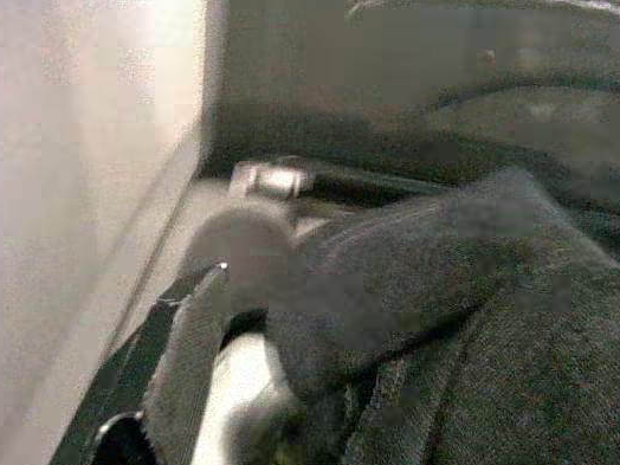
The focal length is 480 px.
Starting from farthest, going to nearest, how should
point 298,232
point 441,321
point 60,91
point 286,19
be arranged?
point 60,91 > point 298,232 > point 286,19 > point 441,321

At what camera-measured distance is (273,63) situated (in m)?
0.263

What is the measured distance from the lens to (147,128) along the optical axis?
19.01 inches

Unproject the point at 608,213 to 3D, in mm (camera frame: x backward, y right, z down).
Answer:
(-322, 204, -13)

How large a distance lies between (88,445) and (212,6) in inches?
9.31

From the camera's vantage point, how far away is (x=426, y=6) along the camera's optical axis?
25.1 cm

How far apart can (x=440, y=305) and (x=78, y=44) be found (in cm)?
43.8

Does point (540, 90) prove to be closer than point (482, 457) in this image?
No

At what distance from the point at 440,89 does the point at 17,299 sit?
0.371 metres

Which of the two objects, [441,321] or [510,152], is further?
[510,152]

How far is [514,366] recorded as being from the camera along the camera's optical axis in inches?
3.19

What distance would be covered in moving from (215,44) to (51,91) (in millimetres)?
240

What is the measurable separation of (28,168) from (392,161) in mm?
304

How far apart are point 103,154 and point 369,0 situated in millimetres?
350

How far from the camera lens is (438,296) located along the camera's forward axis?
107mm

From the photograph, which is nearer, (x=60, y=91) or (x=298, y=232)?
(x=298, y=232)

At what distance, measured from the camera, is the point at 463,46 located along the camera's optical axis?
0.264 meters

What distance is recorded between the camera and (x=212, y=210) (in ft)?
0.965

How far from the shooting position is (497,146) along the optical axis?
299mm

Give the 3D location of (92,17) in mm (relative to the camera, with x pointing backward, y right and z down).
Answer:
(-411, -192, -190)

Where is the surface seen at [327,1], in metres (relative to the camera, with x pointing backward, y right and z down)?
(-0.247, 0.009, -0.122)

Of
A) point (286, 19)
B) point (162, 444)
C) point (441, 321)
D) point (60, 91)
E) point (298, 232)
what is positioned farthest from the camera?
point (60, 91)

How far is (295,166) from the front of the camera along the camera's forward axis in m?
0.298
